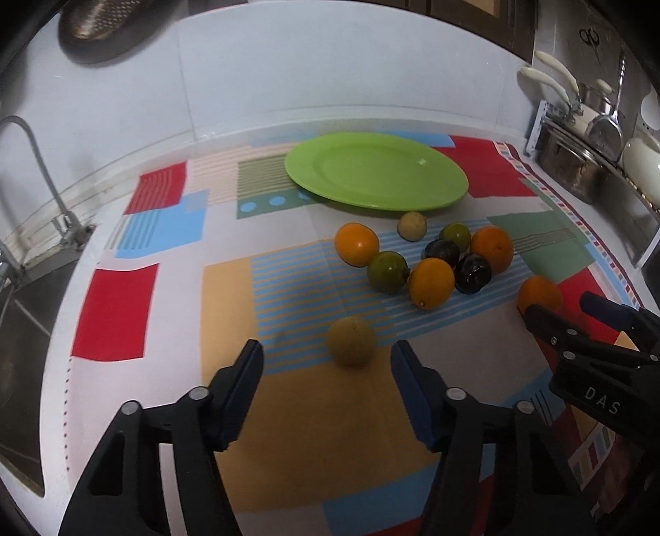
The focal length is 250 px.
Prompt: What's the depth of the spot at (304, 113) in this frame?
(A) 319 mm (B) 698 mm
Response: A

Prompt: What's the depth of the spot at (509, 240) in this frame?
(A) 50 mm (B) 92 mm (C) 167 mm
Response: C

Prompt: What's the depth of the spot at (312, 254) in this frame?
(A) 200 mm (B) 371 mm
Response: A

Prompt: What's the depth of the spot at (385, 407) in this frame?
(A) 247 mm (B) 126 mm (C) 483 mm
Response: B

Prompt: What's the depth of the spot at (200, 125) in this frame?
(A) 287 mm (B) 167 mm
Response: A

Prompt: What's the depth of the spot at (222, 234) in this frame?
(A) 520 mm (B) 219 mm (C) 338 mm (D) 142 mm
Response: B

